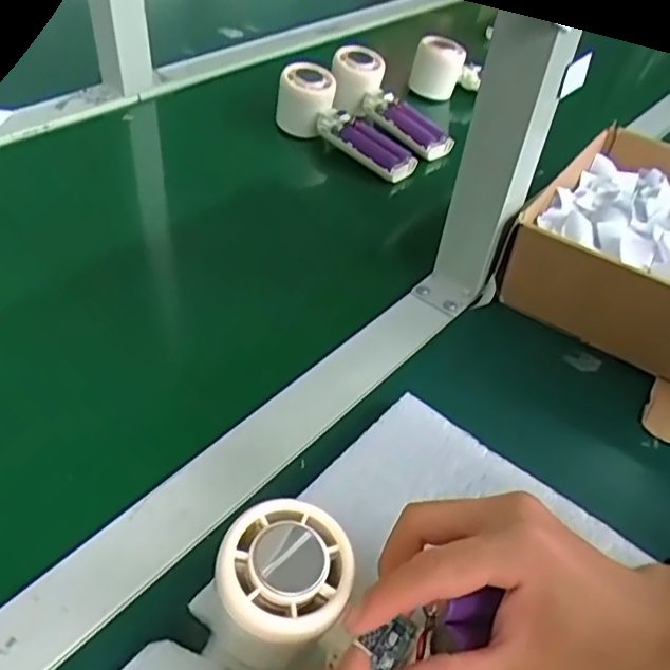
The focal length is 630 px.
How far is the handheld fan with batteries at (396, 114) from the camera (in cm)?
67.8
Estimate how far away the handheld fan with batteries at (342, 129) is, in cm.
62.9
